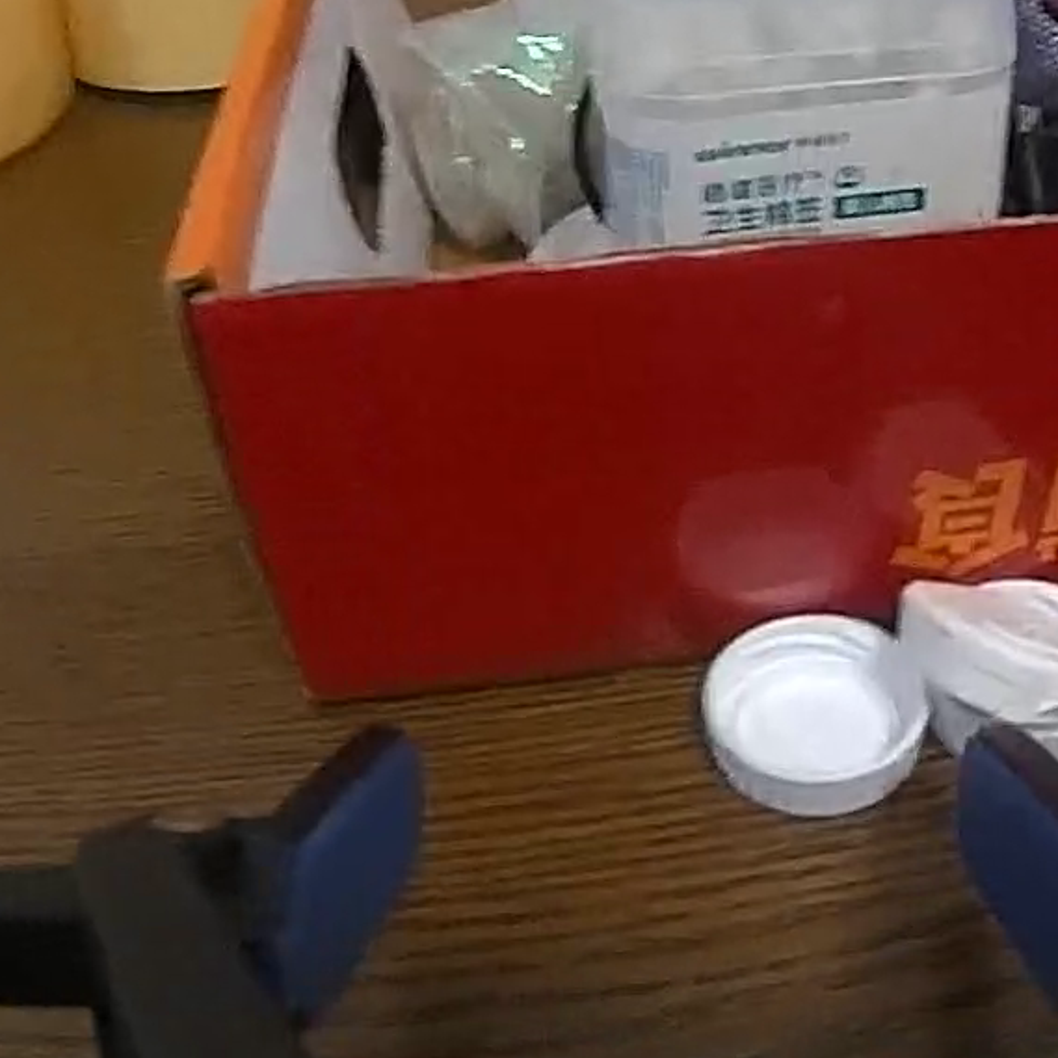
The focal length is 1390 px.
Tell me if the white bottle cap at 813,701 is wider than 4 cm.
[A] Yes
[B] No
[B] No
The red cardboard box at 493,475 — depth?
[A] 3.8 cm
[B] 17.3 cm
[C] 8.1 cm
[B] 17.3 cm
At what distance from the camera does the white bottle cap at 813,701 appear?
[A] 8.8 cm
[B] 38.8 cm
[C] 18.5 cm
[C] 18.5 cm
